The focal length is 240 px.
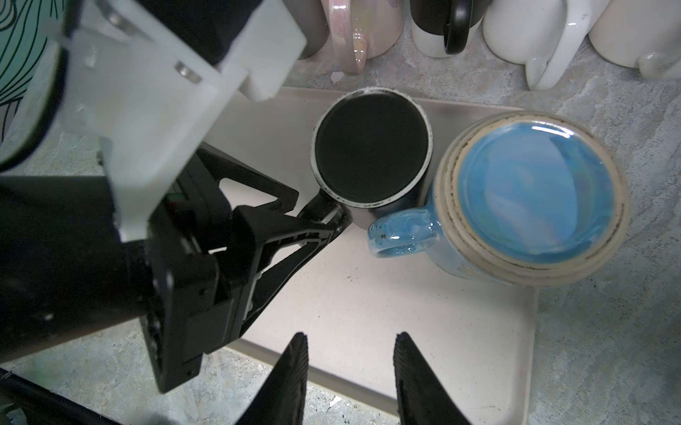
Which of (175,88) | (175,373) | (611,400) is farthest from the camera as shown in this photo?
(611,400)

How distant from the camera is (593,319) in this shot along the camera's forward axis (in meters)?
0.193

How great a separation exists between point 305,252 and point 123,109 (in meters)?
0.110

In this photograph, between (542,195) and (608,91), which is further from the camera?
(608,91)

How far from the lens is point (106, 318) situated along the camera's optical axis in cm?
8.6

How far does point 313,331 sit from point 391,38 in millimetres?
302

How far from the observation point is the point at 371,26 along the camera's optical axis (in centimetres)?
24.1

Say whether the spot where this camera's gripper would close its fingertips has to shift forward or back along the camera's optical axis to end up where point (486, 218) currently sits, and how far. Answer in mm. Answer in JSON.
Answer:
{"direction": "forward", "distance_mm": 21}

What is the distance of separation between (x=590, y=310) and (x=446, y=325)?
114mm

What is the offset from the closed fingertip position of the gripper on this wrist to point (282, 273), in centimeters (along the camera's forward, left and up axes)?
(5.1, 4.0, 1.5)

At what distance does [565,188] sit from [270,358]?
0.254 m

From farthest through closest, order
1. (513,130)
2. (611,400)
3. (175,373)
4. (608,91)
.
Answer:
(608,91) > (611,400) > (513,130) > (175,373)

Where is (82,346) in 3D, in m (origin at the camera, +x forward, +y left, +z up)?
(0.276, 0.305, -0.146)

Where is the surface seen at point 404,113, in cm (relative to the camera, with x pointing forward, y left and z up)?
(15.9, -3.8, 6.0)

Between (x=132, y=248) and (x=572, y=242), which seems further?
(x=572, y=242)

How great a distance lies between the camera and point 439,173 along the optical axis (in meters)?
0.131

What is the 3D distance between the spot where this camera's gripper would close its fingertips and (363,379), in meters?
0.148

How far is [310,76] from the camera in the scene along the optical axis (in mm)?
298

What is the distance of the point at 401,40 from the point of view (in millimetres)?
287

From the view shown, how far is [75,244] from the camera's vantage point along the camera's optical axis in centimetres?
7.3

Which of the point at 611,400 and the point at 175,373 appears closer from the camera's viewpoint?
the point at 175,373

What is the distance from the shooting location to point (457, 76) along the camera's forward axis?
0.863ft

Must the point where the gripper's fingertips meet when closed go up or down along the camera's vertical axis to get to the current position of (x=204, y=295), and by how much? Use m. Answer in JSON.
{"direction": "up", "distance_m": 0.022}

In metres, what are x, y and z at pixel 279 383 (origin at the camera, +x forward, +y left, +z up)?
(0.068, 0.019, -0.046)

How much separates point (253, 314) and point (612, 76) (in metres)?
0.370

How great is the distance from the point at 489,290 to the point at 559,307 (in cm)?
5.4

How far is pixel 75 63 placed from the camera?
0.061m
